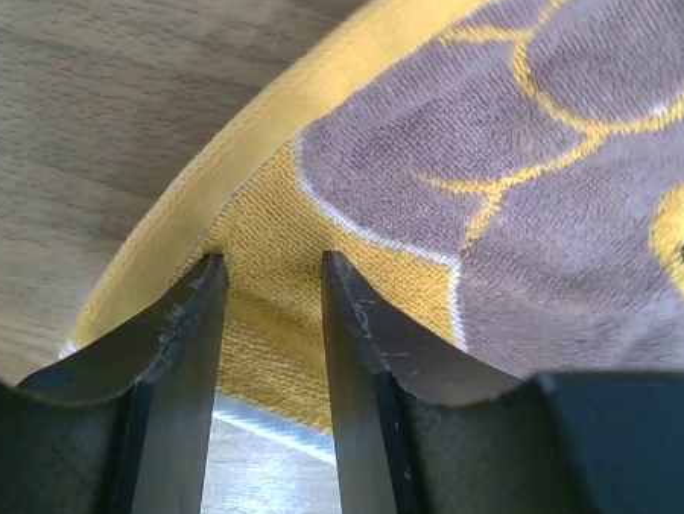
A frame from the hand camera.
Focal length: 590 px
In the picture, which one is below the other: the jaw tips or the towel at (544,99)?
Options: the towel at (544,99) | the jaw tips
the jaw tips
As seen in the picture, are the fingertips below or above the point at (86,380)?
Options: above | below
above
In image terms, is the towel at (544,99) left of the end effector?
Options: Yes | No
No
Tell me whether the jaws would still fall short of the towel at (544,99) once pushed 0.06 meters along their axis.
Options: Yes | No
No
